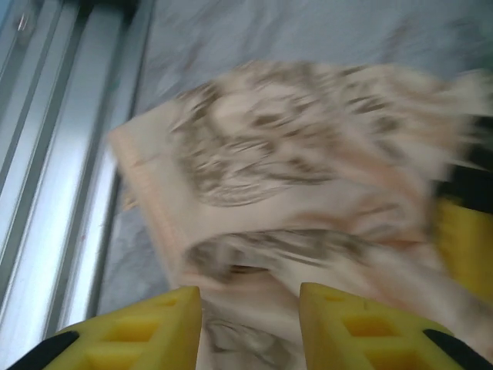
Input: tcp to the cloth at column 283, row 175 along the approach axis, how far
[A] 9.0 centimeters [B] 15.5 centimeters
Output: A
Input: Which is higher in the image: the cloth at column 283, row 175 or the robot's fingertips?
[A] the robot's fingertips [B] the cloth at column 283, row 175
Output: B
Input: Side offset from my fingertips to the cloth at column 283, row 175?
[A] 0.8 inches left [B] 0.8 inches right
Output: B
